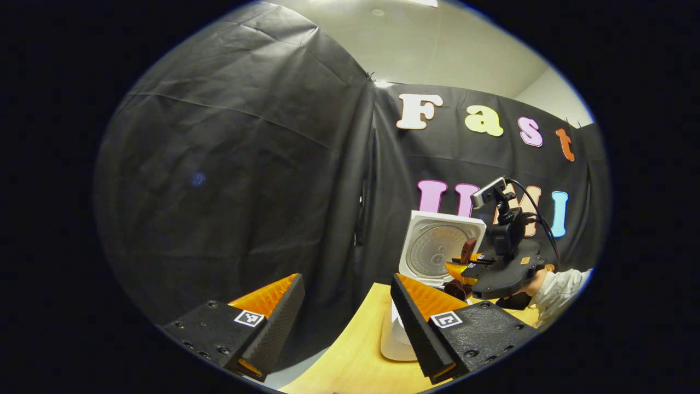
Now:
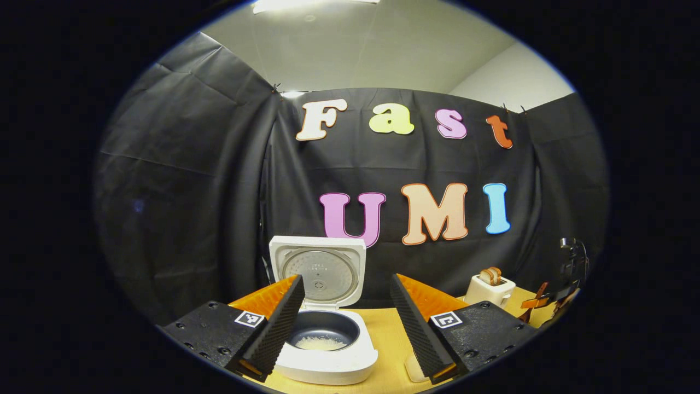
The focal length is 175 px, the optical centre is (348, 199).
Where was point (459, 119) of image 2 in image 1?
[536, 128]
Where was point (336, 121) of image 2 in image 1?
[434, 115]
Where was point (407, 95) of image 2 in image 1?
[493, 100]
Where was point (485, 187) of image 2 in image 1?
[554, 193]
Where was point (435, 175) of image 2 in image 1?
[519, 177]
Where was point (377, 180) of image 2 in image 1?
[473, 174]
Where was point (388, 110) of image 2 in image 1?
[480, 112]
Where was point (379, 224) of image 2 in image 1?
[470, 214]
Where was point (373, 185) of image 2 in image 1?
[469, 178]
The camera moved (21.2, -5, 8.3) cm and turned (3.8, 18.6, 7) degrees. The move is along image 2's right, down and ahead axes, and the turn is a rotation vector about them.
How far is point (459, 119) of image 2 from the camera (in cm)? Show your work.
Match in image 1: (536, 128)
Lens distortion: too large to triangulate
Depth ≈ 72.7 cm
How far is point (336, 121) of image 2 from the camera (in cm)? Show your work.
Match in image 1: (434, 115)
Lens distortion: too large to triangulate
Depth ≈ 86.6 cm
